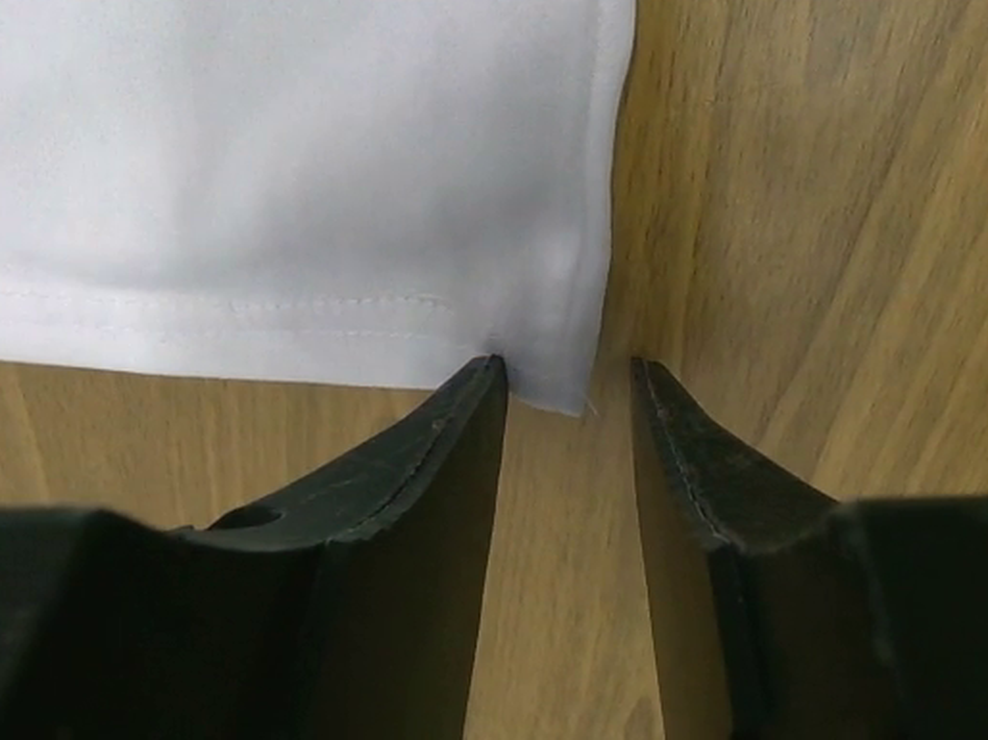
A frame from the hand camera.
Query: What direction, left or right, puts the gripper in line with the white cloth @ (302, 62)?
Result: left
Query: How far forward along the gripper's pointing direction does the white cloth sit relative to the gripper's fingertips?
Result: 2.8 cm
